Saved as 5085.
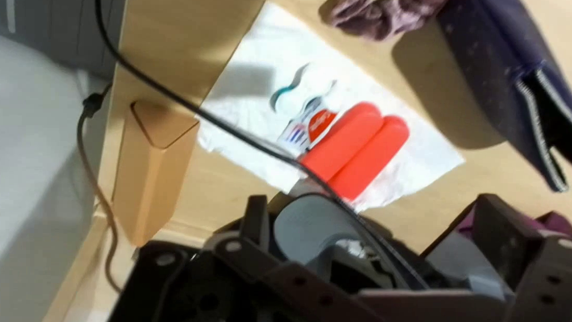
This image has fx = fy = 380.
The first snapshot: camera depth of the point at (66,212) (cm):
74.1
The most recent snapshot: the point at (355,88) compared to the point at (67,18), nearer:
point at (355,88)
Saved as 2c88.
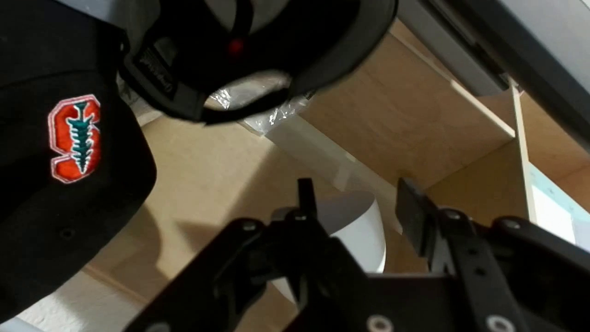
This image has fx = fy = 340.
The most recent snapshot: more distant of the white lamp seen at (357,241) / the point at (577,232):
point at (577,232)
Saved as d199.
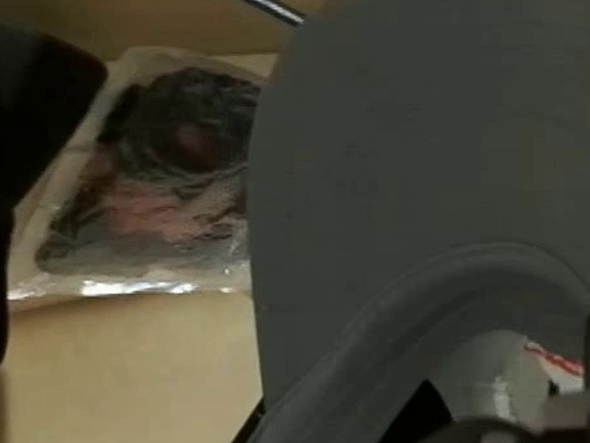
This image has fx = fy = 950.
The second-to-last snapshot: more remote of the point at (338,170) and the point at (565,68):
point at (338,170)
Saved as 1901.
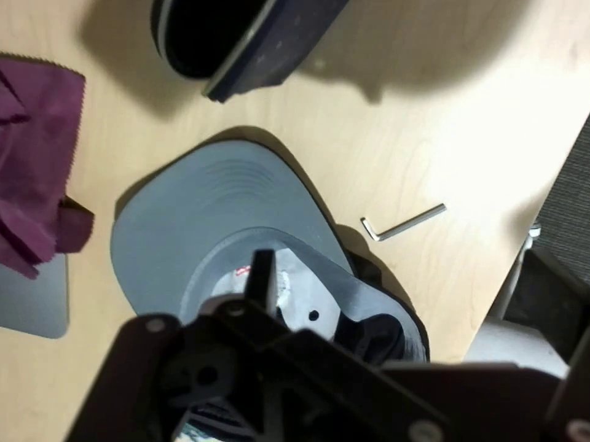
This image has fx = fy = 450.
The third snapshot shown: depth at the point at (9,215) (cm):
46.6
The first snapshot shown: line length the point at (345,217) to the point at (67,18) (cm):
92.2
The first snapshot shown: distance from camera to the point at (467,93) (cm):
38.3
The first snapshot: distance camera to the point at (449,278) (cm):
58.3
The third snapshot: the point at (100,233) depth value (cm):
57.5
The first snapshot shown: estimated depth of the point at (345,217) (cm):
46.0
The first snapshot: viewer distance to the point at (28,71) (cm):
95.6
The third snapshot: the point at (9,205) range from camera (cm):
46.2
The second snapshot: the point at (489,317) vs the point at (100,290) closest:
point at (489,317)
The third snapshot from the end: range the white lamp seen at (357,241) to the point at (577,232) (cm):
40.1
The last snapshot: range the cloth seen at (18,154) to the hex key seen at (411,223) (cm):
28.2
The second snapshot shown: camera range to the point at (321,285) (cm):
8.6
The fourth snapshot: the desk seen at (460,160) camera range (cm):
30.5
